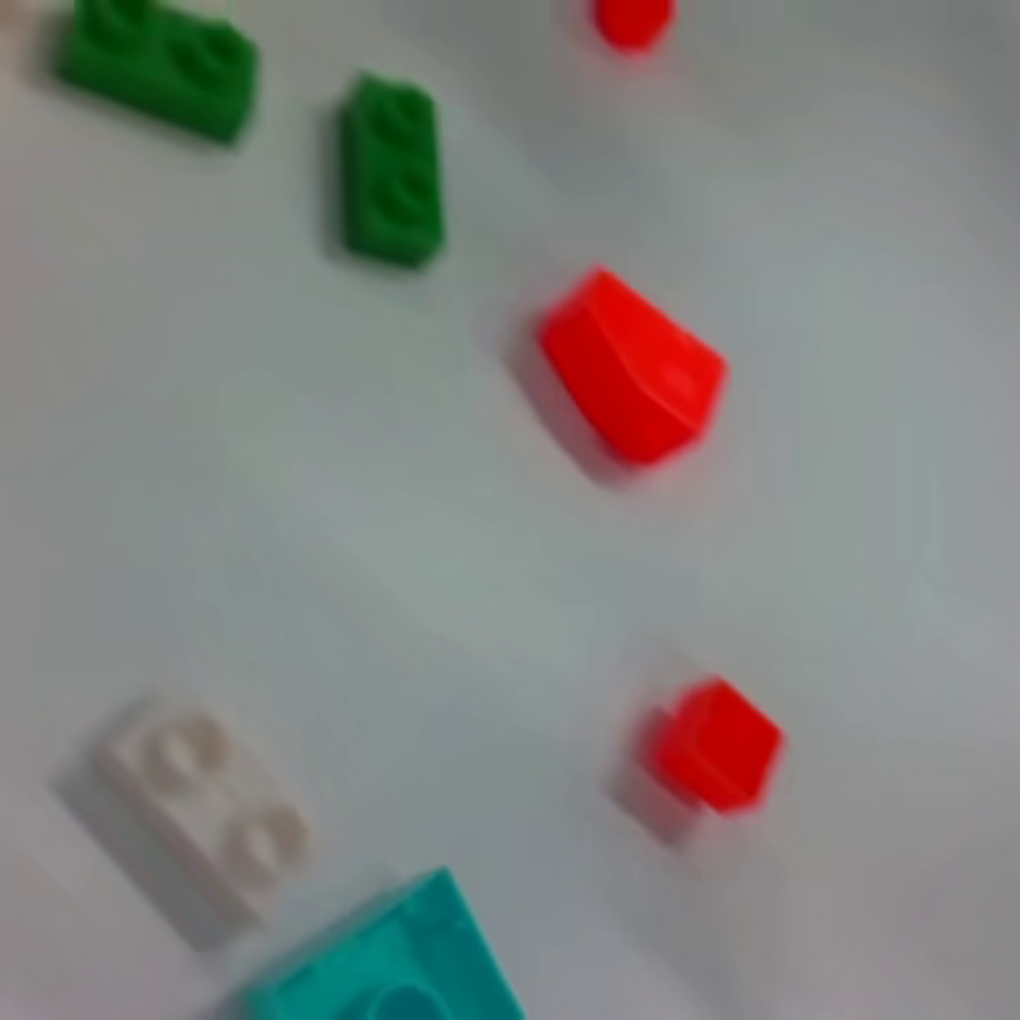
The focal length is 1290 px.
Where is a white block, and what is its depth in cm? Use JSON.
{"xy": [232, 827], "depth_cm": 17.2}
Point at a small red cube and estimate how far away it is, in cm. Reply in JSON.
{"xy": [638, 372], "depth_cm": 23.2}
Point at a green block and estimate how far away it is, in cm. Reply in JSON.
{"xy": [387, 122], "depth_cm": 23.0}
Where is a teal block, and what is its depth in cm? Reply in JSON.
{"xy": [411, 957], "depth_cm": 18.4}
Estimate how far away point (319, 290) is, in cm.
22.3
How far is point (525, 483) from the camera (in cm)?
23.0
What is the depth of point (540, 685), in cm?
21.6
